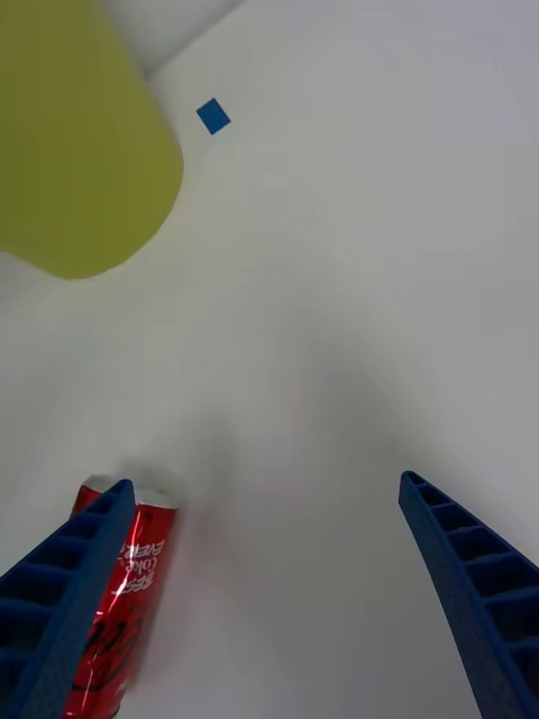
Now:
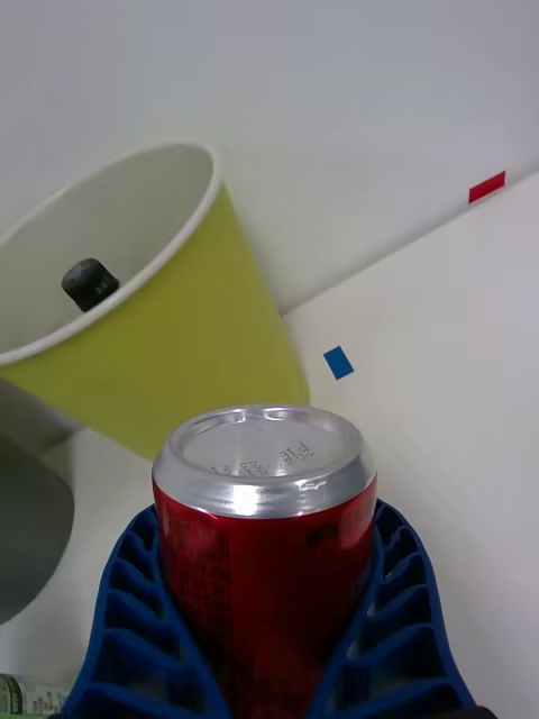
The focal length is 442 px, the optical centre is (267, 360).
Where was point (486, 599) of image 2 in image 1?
[370, 315]
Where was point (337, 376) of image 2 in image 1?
[212, 132]
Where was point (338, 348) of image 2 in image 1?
[212, 100]
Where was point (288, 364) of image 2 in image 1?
[135, 95]
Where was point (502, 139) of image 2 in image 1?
out of view
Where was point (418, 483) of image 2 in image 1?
[301, 221]
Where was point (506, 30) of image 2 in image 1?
out of view
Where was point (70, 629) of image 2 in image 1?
out of view
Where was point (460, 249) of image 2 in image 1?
out of view
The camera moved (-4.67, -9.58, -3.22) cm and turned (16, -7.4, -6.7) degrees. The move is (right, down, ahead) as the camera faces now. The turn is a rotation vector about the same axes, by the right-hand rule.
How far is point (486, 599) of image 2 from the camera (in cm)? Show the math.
Same point in image 1: (370, 315)
Lens distortion: small
Corrected for the turn = (370, 315) rotated by (-16, 7.4, 6.7) degrees = (432, 457)
Shift in y = 457 - 599 = -142 px
Pixels from centre = 457 - 360 = 97 px
Depth = (focal length * move down - pixels from centre * move ahead) / shift = (442 * (-9.58) - 97 * (-3.22)) / (-142) = (-4234.36 - (-312.34)) / (-142) = -3922.02 / (-142) = 27.6 cm
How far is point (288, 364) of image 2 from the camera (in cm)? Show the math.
Same point in image 1: (135, 95)
Lens distortion: small
Corrected for the turn = (135, 95) rotated by (-16, 7.4, 6.7) degrees = (227, 238)
Shift in y = 238 - 364 = -126 px
Pixels from centre = 238 - 360 = -122 px
Depth = (focal length * move down - pixels from centre * move ahead) / shift = (442 * (-9.58) - (-122) * (-3.22)) / (-126) = (-4234.36 - 392.84) / (-126) = -4627.2 / (-126) = 36.7 cm
